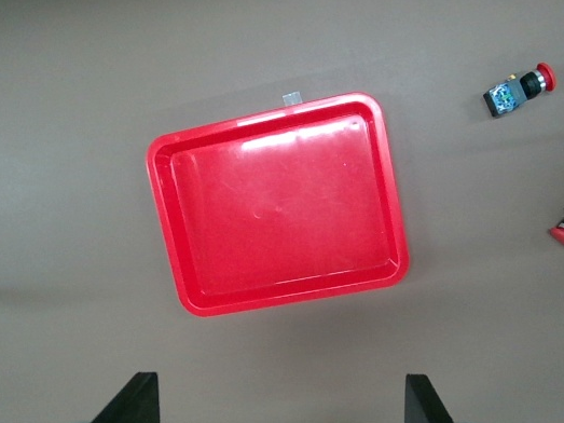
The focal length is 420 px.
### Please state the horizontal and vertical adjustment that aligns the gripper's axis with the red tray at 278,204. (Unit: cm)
3.4 cm to the left and 5.3 cm up

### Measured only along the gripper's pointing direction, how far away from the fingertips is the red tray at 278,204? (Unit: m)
roughly 0.438 m

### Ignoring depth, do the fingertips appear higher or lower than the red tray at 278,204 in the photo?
lower

